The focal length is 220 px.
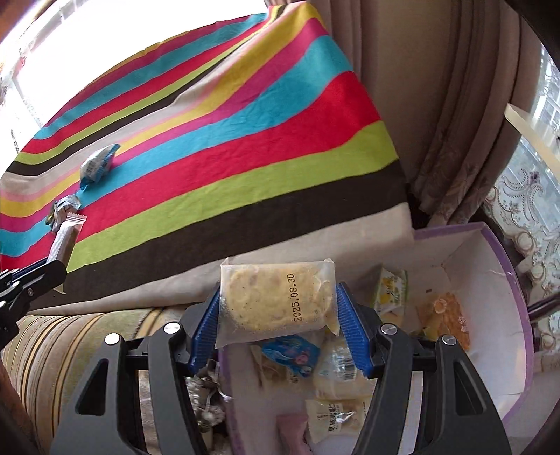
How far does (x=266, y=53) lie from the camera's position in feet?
0.753

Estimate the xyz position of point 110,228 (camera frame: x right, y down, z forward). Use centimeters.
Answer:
(-20.2, -0.5, 19.4)

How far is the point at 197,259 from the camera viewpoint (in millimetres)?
161

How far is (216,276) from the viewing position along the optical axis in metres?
0.150

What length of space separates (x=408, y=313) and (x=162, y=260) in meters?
0.293

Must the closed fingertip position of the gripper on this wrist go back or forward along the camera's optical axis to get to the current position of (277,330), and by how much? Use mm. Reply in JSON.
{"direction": "back", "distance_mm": 30}

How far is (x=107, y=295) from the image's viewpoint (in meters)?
0.149

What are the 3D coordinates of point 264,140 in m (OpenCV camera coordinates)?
(-0.019, -0.105, 0.230)

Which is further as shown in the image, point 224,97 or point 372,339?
point 224,97

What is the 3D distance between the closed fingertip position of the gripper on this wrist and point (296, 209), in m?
0.072

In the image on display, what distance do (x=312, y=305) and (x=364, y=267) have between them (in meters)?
0.127

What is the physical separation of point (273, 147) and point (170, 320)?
7.69 inches

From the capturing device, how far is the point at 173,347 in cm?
6.5

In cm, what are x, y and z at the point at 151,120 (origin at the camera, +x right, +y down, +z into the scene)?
(-26.2, -22.6, 33.3)

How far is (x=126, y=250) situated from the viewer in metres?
0.175

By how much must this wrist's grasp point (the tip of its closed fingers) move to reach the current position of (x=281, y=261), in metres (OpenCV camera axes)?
(-0.001, -0.016, 0.023)

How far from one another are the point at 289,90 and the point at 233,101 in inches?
3.81

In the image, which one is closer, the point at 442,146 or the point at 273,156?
the point at 273,156

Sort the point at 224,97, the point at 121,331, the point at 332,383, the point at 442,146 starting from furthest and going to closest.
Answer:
the point at 442,146 > the point at 224,97 > the point at 332,383 > the point at 121,331

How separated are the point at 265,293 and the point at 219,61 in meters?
0.463

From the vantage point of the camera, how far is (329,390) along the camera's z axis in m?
0.172

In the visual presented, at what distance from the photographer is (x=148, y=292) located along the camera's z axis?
5.84 inches

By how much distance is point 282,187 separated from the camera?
0.189 metres

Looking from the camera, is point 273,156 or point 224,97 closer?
point 273,156

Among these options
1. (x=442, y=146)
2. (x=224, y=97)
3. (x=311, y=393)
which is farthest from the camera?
(x=442, y=146)

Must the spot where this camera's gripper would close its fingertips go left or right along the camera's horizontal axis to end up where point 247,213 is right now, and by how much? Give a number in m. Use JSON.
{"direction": "left", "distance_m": 0.030}

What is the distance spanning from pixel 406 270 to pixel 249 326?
235mm
